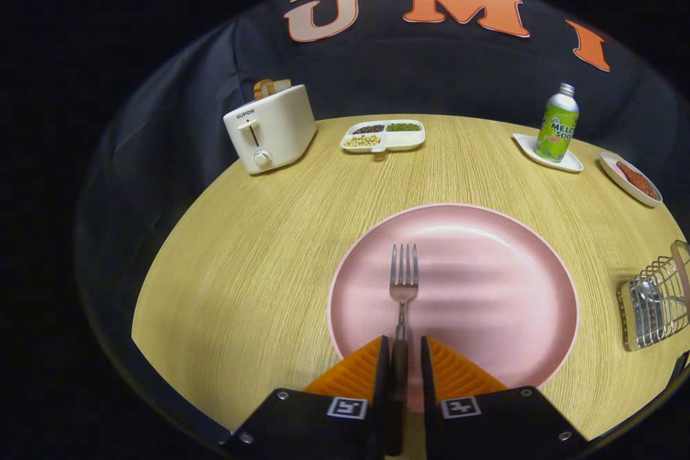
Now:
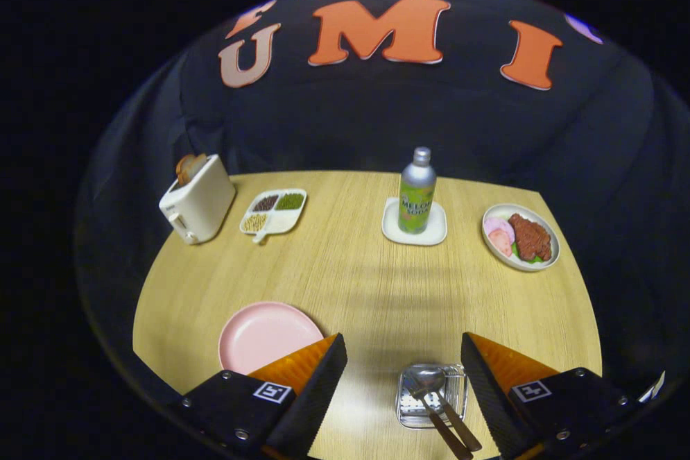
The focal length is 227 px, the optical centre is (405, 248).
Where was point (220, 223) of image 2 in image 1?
[304, 150]
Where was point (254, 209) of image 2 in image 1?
[354, 133]
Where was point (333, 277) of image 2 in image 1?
[501, 188]
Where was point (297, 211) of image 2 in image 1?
[419, 133]
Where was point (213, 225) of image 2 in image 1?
[298, 147]
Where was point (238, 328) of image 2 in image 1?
[365, 251]
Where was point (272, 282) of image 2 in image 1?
[413, 192]
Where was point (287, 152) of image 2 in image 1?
[372, 101]
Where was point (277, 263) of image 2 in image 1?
[414, 175]
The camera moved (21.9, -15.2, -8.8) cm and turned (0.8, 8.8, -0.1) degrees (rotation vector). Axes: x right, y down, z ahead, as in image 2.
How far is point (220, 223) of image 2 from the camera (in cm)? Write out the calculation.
Match in image 1: (304, 150)
Lens distortion: too large to triangulate
Depth ≈ 44.5 cm
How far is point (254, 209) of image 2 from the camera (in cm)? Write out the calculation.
Match in image 1: (354, 133)
Lens distortion: too large to triangulate
Depth ≈ 47.6 cm
